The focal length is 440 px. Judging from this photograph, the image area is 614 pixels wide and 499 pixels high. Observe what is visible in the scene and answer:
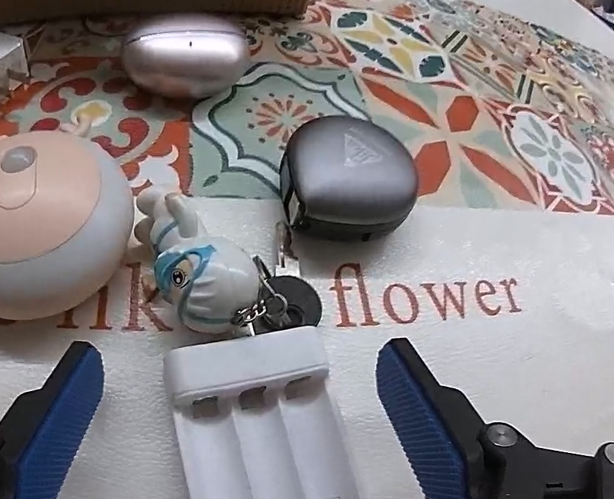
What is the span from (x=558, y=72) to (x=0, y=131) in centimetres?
43.7

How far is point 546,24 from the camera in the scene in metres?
0.44

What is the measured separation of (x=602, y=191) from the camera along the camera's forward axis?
248 mm

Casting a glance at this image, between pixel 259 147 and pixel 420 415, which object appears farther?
pixel 259 147

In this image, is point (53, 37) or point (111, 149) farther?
point (53, 37)

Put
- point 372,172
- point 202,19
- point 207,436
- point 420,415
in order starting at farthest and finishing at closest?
point 202,19 > point 372,172 > point 207,436 > point 420,415

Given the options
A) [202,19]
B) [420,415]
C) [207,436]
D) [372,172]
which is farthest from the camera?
[202,19]

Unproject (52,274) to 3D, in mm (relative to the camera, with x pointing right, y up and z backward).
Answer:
(-69, -7, -106)

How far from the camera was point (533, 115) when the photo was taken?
0.903ft

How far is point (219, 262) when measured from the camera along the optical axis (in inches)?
4.52

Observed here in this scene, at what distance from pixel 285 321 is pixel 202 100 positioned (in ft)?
0.40

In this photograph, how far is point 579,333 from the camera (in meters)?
0.18

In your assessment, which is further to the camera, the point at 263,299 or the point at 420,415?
the point at 263,299

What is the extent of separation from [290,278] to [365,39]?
0.20 meters

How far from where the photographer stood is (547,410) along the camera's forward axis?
15.0 cm

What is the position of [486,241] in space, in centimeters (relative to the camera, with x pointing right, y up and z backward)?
(8.2, 0.3, -19.0)

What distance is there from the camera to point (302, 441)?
0.12 m

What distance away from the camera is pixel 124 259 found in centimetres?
14.1

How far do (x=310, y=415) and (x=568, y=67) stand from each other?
432 millimetres

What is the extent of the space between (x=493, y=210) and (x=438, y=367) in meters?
0.09

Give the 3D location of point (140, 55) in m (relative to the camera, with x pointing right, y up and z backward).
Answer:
(-0.071, 0.086, -0.172)

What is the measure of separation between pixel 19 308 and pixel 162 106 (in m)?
0.12

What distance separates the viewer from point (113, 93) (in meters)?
0.18
